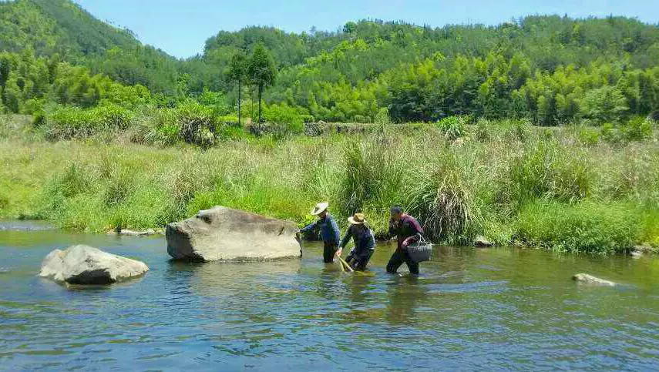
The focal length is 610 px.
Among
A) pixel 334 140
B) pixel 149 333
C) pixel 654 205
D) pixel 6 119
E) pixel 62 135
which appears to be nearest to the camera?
pixel 149 333

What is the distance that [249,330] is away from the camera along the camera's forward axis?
8.96 meters

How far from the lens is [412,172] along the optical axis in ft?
59.2

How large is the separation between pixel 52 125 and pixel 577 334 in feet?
129

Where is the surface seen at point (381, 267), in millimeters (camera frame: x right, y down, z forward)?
(1195, 1891, 14094)

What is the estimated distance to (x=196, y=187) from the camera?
1995cm

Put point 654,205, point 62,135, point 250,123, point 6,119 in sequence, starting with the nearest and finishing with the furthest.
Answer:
1. point 654,205
2. point 62,135
3. point 6,119
4. point 250,123

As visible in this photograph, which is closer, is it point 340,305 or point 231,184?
point 340,305

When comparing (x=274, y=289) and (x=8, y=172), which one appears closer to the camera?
(x=274, y=289)

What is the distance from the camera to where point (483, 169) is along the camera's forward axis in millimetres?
18766

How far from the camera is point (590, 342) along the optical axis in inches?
342

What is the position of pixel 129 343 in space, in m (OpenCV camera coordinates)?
(-2.67, 2.11, 8.15)

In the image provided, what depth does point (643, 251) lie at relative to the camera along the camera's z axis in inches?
661

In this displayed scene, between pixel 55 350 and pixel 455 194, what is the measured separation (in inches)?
467

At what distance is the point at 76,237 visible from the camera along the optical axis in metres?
17.5

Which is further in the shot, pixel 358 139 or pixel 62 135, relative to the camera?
pixel 62 135

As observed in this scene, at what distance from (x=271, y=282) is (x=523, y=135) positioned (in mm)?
15031

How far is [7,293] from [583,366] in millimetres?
9299

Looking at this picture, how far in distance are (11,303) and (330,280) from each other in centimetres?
578

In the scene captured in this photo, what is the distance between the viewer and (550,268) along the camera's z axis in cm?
1427

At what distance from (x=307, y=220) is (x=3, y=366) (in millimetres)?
10927

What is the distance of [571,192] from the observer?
60.3 feet

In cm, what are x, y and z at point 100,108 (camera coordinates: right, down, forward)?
(-1626, -547, 4325)
